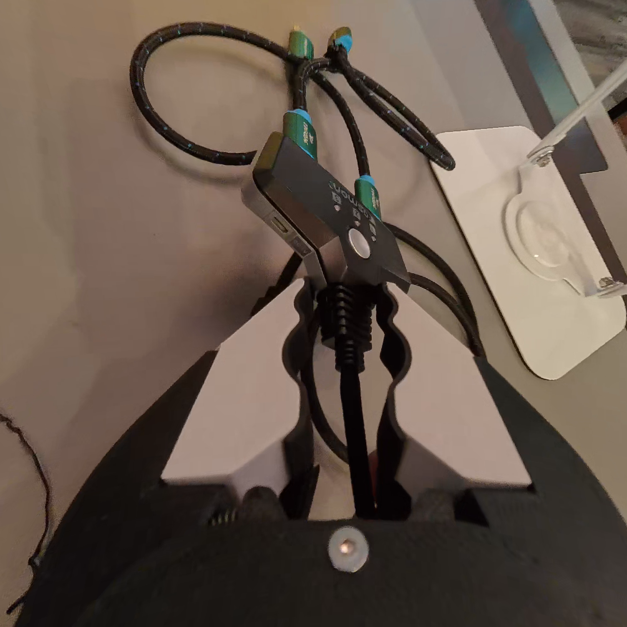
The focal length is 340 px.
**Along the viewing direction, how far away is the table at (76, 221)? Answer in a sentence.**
The camera is separated from the table at (76, 221) by 177 millimetres.

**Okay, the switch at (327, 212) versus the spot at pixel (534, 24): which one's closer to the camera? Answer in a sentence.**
The switch at (327, 212) and the spot at pixel (534, 24) differ in depth, and the closer of them is the switch at (327, 212).

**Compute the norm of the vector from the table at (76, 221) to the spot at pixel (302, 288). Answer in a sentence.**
The vector from the table at (76, 221) to the spot at pixel (302, 288) has a length of 128 millimetres.

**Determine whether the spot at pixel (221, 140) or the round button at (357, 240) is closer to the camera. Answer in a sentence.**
Of the spot at pixel (221, 140) and the round button at (357, 240), the lower depth value goes to the round button at (357, 240).

